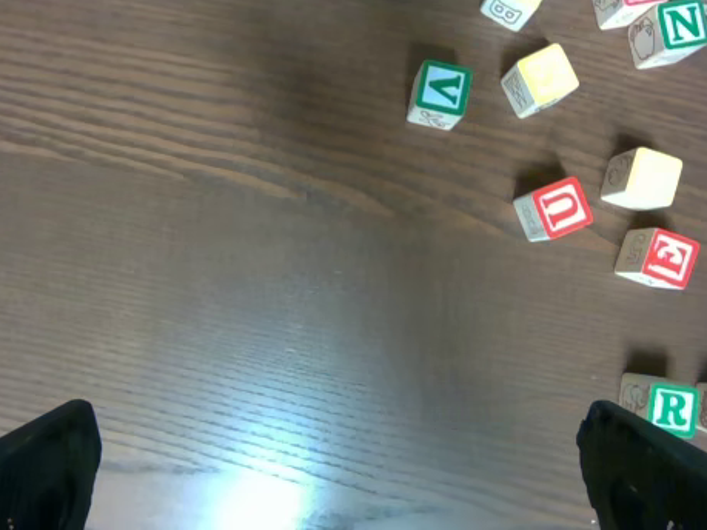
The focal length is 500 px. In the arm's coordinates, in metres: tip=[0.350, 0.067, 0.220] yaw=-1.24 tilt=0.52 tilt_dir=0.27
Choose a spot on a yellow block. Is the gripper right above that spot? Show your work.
Yellow block: at (544, 67)
Where the gripper would land: (319, 328)
Error right in the picture ≈ 0.132 m
Error up in the picture ≈ 0.160 m
Picture right, in the arm's axes = (cos(yaw), sin(yaw)) = (cos(-1.24), sin(-1.24)) = (0.325, -0.946)
Picture up, in the arm's axes = (-sin(yaw), cos(yaw)) = (0.946, 0.325)
Move = error right · picture right + error up · picture up = 0.132 · (0.325, -0.946) + 0.160 · (0.946, 0.325) = (0.194, -0.073) m
New position = tip + move = (0.350, 0.067) + (0.194, -0.073) = (0.544, -0.006) m
Length of the move = √(0.194² + (-0.073)²) = 0.207 m
Lined up (within 0.02 m)? 0.207 ≥ 0.02, so no
